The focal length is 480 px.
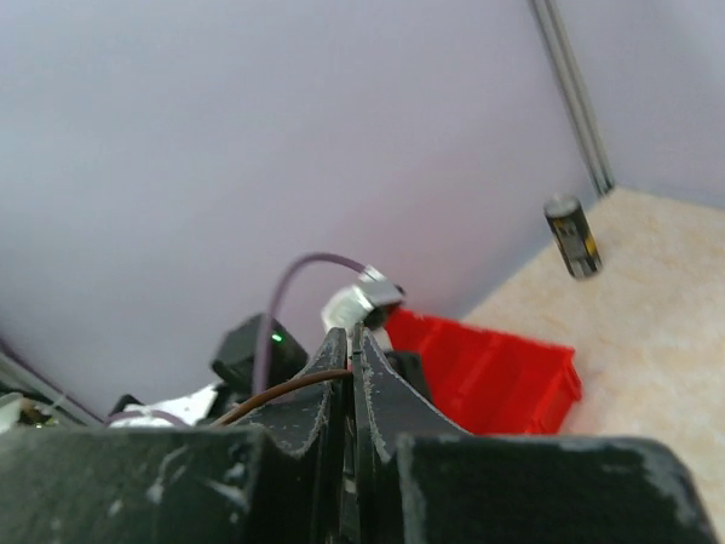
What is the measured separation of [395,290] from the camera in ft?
1.22

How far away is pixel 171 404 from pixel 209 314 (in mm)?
282

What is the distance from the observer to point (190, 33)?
0.64 metres

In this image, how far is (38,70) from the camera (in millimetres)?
597

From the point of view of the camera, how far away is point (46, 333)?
71.0cm

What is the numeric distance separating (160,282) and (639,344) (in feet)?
2.38

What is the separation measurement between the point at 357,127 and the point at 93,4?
39.0 cm

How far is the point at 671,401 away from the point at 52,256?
2.836 ft

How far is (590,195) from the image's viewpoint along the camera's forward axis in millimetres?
999

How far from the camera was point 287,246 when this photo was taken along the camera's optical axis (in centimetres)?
79.4

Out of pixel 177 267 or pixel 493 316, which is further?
pixel 493 316

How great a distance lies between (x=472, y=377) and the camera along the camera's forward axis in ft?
2.27

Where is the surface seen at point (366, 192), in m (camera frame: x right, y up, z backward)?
(0.006, 0.136, -0.812)

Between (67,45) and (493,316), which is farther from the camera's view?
(493,316)

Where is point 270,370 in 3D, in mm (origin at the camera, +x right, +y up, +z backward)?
(-73, -78, -379)

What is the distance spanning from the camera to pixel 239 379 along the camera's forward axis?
391 mm

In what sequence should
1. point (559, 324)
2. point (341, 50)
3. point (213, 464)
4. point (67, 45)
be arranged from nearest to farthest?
point (213, 464)
point (67, 45)
point (341, 50)
point (559, 324)

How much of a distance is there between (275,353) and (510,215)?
0.69 metres

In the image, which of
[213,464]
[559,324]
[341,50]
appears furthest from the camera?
[559,324]

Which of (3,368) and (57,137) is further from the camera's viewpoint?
(3,368)

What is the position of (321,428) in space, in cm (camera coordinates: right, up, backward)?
(-0.7, -2.5, -7.6)

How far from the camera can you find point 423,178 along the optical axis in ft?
2.76

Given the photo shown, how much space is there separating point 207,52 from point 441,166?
421 millimetres
